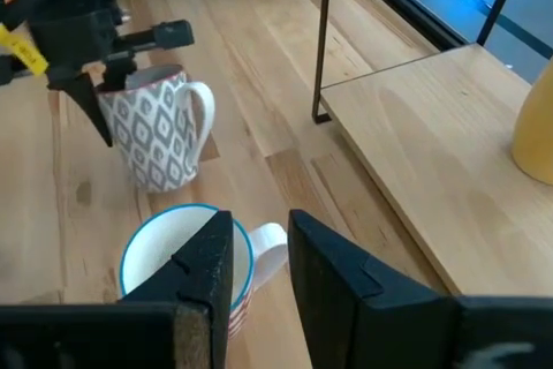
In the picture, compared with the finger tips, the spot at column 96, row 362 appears lower.
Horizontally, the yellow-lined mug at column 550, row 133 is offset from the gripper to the right.
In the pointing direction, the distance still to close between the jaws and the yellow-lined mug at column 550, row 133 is 16.7 centimetres.
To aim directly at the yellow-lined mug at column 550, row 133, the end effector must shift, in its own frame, down.
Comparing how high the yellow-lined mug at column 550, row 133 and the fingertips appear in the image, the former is higher.
